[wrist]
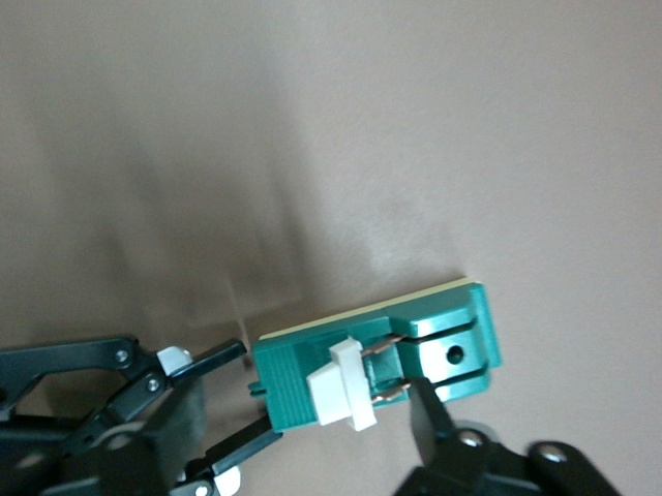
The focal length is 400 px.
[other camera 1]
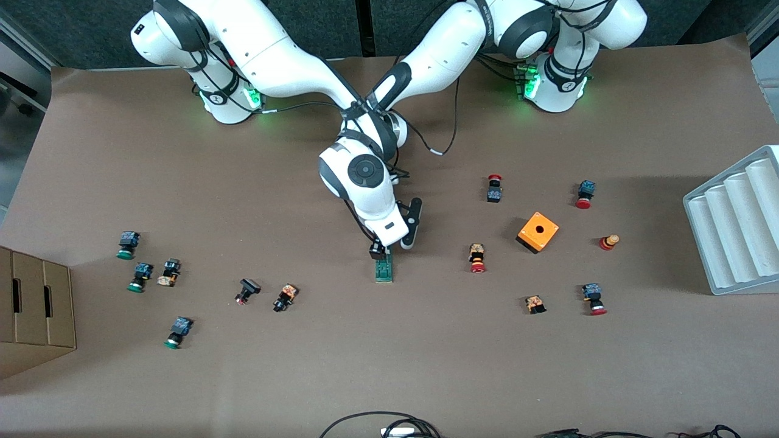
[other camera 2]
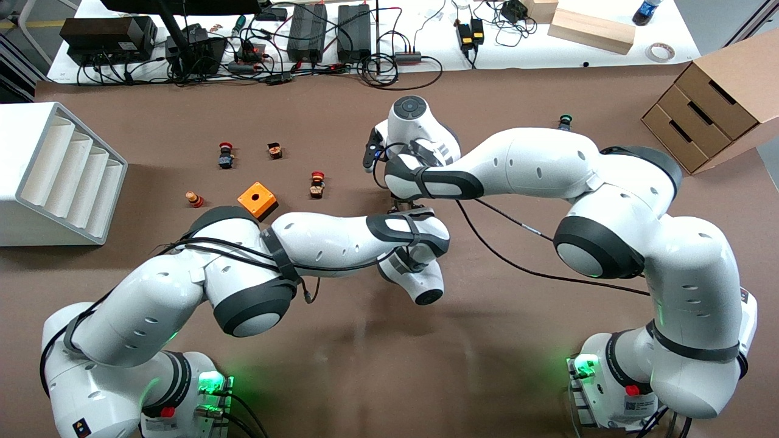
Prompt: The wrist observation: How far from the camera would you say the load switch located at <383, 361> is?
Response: approximately 18.9 centimetres

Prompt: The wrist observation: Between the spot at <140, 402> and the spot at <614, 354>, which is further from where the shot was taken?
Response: the spot at <614, 354>

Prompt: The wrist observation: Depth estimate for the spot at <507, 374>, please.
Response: approximately 22.7 centimetres

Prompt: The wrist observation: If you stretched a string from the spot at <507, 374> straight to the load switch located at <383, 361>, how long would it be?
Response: approximately 8.7 centimetres

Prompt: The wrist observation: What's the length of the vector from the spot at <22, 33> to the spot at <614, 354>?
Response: approximately 36.5 centimetres

